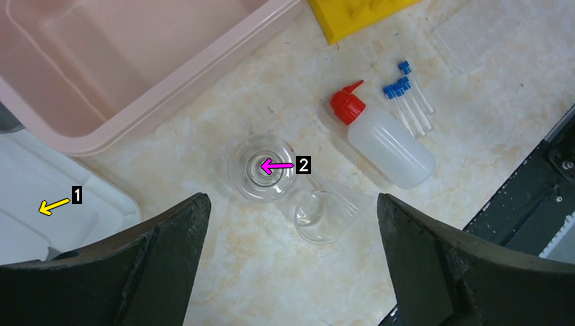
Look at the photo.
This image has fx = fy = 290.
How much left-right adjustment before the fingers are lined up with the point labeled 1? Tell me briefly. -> Best guess: 28.1 cm left.
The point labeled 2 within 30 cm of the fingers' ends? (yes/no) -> yes
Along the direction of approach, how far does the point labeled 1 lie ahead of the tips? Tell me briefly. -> 8.6 cm from the fingertips.
